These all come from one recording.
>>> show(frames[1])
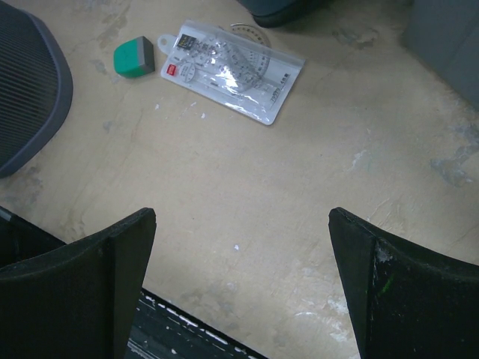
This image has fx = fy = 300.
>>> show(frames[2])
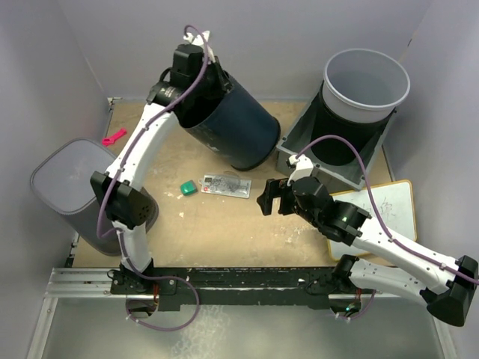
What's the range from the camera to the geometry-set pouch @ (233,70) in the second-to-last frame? 35.8 centimeters.
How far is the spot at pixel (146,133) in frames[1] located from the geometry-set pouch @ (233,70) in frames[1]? 14.1 centimeters.
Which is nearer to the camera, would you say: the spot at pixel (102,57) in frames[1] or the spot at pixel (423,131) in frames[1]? The spot at pixel (423,131) in frames[1].
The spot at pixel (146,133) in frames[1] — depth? 39.5 centimeters.
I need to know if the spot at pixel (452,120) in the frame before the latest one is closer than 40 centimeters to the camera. Yes.
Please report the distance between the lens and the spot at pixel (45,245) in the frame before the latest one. 43.1 centimeters.
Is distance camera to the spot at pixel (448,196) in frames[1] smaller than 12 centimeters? No.
